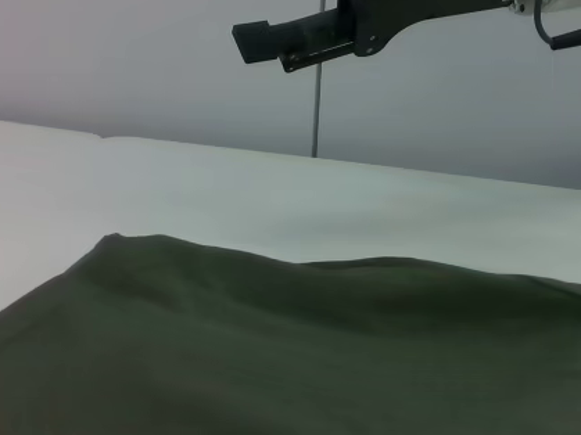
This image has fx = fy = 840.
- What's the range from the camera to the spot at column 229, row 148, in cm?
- Approximately 85.3 cm.
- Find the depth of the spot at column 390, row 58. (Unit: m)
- That's 0.791 m.
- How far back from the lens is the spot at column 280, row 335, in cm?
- Somewhere near 38.6 cm.
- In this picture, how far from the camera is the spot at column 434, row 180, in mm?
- That's 737 mm.
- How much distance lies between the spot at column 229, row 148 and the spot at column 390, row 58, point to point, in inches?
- Around 7.3 in.
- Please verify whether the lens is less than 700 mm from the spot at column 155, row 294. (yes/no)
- yes
